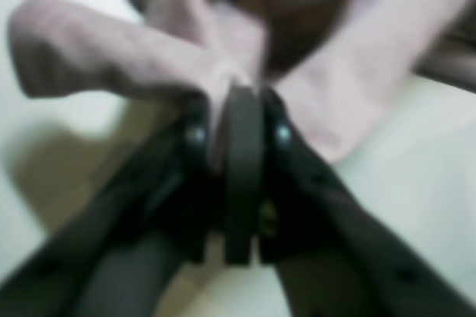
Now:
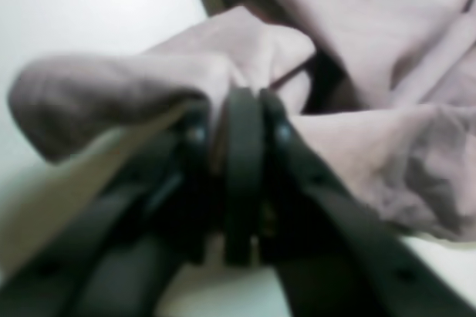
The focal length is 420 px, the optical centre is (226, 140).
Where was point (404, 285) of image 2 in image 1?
on the gripper
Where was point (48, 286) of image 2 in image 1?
on the gripper
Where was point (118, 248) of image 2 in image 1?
on the gripper
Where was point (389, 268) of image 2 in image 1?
on the gripper
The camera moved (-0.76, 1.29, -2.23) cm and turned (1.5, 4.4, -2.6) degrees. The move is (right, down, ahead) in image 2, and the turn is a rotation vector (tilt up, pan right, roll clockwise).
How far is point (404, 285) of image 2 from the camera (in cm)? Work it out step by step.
In image 1: it moves with the camera, so can't triangulate
Depth by eye: about 6.0 cm
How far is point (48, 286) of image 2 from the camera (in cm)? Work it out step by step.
In image 1: it moves with the camera, so can't triangulate
Depth by eye: about 5.9 cm
